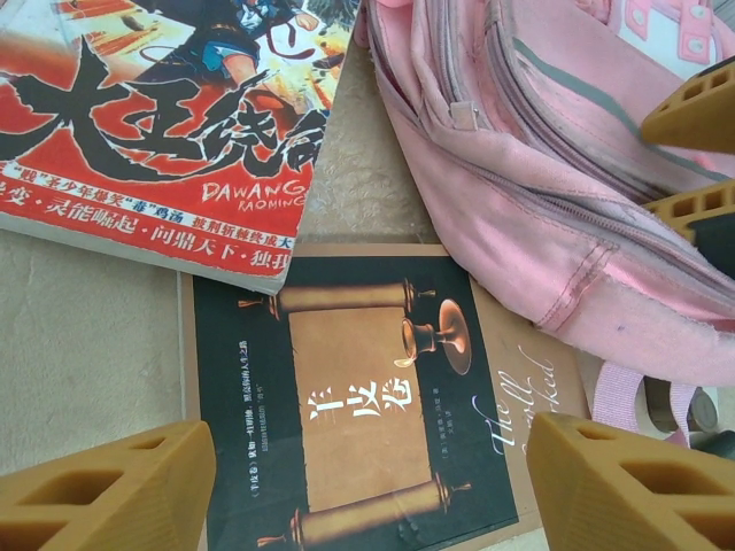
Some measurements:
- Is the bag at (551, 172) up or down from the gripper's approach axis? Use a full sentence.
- To aim directly at the bag at (551, 172), the end effector must shift, in its own frame, up.
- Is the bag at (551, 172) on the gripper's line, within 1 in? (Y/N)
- N
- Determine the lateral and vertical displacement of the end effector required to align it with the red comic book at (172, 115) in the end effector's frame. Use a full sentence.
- Pointing the fingers straight at the red comic book at (172, 115) calls for a shift of 3 in left and 2 in up.
